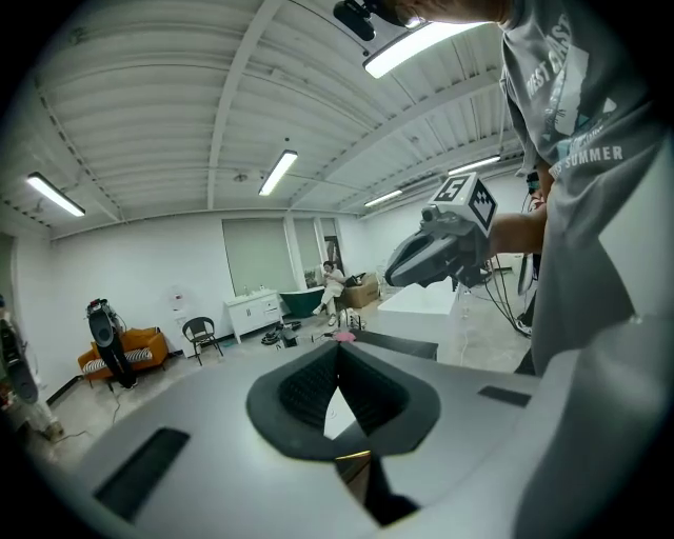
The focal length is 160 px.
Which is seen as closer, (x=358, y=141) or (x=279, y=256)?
(x=358, y=141)

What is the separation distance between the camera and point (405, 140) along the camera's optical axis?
2093 millimetres

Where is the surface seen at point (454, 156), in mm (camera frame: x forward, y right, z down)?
(2335, 2308, -2149)

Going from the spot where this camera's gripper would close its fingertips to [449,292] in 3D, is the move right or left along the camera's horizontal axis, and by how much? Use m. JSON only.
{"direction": "right", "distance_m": 1.209}

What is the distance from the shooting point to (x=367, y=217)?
5207 millimetres

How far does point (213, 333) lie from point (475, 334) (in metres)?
3.709

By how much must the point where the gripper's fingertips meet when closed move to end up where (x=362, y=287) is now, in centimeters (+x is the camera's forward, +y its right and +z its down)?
(330.0, 55.1, 44.3)

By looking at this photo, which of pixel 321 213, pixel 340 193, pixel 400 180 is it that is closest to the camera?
pixel 400 180

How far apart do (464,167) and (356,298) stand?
11.739 ft

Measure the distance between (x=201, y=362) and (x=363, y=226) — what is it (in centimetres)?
586.7

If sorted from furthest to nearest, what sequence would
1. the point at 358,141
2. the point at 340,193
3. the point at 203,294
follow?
the point at 340,193 > the point at 203,294 > the point at 358,141

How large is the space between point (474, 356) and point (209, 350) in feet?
12.882

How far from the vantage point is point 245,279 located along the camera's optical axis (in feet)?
10.462

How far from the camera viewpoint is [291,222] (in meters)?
4.036

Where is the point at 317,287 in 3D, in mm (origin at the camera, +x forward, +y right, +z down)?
(4009, -501, 582)

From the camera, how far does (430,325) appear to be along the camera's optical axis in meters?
1.197

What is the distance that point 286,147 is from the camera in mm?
1872

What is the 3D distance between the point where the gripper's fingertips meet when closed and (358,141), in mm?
2736

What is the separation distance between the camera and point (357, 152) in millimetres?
2119

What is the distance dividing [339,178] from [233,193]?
2.186 metres

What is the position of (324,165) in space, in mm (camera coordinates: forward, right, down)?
(2584, -220, -1792)

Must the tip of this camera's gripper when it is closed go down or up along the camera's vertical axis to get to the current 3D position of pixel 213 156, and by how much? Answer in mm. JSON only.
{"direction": "up", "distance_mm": 1336}

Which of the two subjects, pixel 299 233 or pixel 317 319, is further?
pixel 299 233

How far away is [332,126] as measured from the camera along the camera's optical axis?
164.9 centimetres

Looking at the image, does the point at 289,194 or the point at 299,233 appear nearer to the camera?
the point at 289,194

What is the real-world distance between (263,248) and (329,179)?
2.160 meters

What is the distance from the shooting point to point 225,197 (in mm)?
2654
